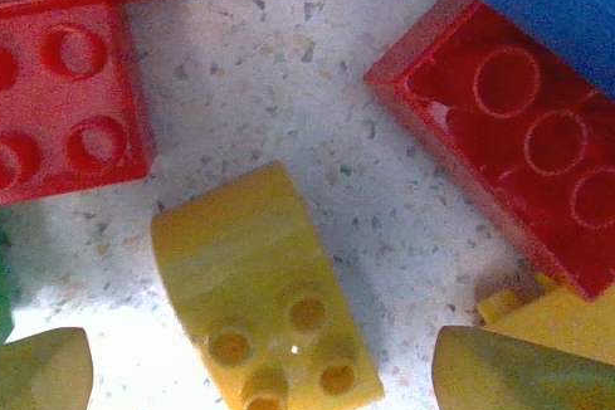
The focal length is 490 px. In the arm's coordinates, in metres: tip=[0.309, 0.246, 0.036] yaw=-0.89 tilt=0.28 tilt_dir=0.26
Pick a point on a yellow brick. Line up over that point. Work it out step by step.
Yellow brick: at (257, 297)
Spot straight below the gripper: (260, 346)
Gap right in the picture ≈ 0.000 m
Gap up in the picture ≈ 0.011 m
Picture right, in the arm's axes = (cos(yaw), sin(yaw)) = (cos(-0.89), sin(-0.89)) = (0.629, -0.777)
Picture up, in the arm's axes = (-sin(yaw), cos(yaw)) = (0.777, 0.629)
Move = gap right × picture right + gap up × picture up = 0.000 × (0.629, -0.777) + 0.011 × (0.777, 0.629) = (0.009, 0.007) m
Target = tip + move = (0.309, 0.246) + (0.009, 0.007) = (0.318, 0.253) m
Length of the move = √(0.009² + 0.007²) = 0.011 m
Already lined up (within 0.02 m)? 0.011 < 0.02, so yes
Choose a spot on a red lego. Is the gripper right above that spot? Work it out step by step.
Red lego: at (39, 88)
Spot straight below the gripper: (260, 346)
Gap right in the picture ≈ -0.037 m
Gap up in the picture ≈ 0.050 m
Picture right, in the arm's axes = (cos(yaw), sin(yaw)) = (cos(-0.89), sin(-0.89)) = (0.629, -0.777)
Picture up, in the arm's axes = (-sin(yaw), cos(yaw)) = (0.777, 0.629)
Move = gap right × picture right + gap up × picture up = -0.037 × (0.629, -0.777) + 0.050 × (0.777, 0.629) = (0.016, 0.060) m
Target = tip + move = (0.309, 0.246) + (0.016, 0.060) = (0.325, 0.306) m
Length of the move = √(0.016² + 0.060²) = 0.062 m
Lined up (within 0.02 m)? 0.062 ≥ 0.02, so no
